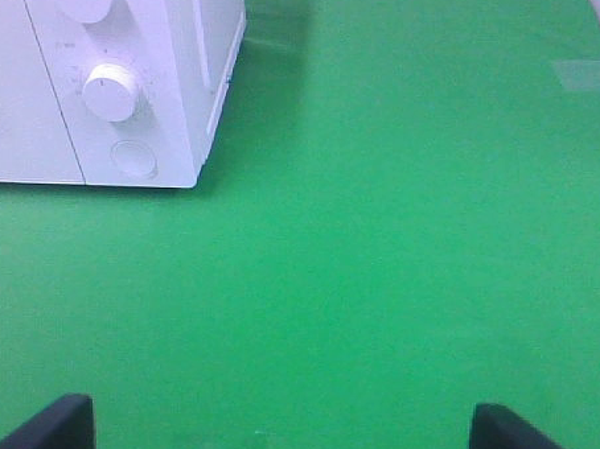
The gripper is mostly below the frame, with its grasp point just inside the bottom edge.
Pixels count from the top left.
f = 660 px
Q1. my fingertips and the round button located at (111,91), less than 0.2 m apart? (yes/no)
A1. No.

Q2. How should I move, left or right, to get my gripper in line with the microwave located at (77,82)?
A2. I'd say left.

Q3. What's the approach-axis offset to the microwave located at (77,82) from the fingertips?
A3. The microwave located at (77,82): 384 mm.

